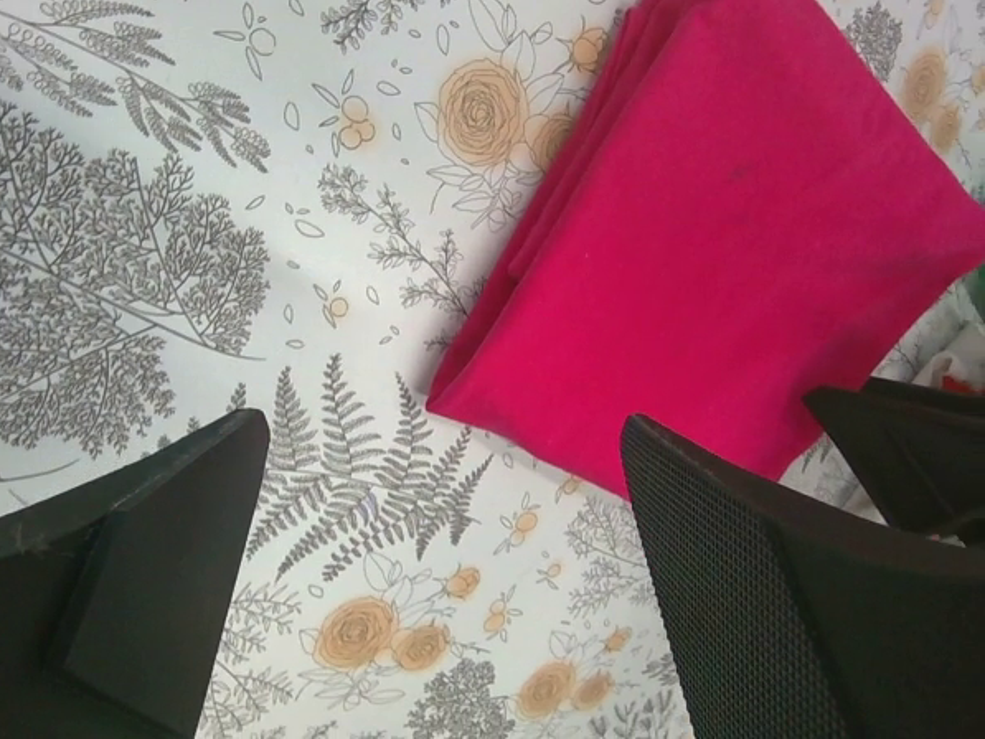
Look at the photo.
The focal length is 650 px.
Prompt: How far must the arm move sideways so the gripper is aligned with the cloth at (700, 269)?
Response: Around 11.4 centimetres right.

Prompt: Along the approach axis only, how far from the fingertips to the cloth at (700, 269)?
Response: Looks like 12.9 centimetres.

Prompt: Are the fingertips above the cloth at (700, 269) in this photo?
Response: No.

